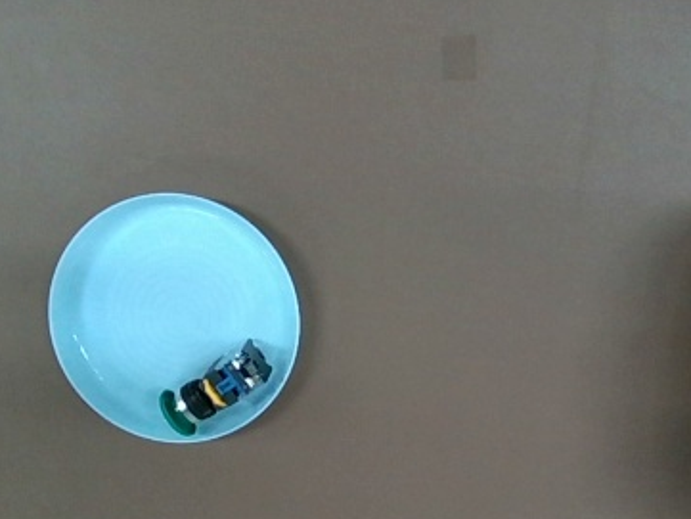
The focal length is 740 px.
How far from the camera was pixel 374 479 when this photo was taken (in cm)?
56.0

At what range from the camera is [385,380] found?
55.1 cm

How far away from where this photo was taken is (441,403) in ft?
1.802

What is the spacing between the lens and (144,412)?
1.832 ft

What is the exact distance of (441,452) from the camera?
1.817 ft

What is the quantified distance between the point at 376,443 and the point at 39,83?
1.184 feet

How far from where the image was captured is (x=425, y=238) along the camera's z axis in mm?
537

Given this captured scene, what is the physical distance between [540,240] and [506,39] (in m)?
0.141

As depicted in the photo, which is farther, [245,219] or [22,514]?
[22,514]

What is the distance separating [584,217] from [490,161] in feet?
0.255

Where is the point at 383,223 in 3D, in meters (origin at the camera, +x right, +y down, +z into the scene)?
(0.028, -0.026, 0.538)

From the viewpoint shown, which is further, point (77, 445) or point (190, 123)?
point (77, 445)

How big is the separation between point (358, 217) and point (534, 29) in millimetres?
177

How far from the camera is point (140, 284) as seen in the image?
552 mm

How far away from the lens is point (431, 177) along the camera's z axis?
53.2 cm

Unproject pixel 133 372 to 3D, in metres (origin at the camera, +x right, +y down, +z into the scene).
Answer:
(-0.160, 0.086, 0.559)

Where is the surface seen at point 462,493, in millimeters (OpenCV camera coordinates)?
(89, 179, 556)

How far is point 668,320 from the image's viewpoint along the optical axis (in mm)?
530

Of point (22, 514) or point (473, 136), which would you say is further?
point (22, 514)

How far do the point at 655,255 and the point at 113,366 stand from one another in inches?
16.01

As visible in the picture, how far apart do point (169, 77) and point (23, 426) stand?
0.955 ft
